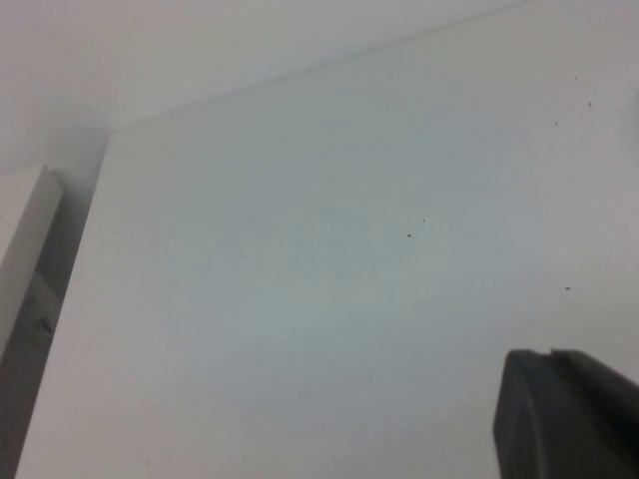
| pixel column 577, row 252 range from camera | 34 centimeters |
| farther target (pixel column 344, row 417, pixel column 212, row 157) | Pixel column 212, row 157 |
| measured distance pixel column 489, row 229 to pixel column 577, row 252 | 5 centimeters |
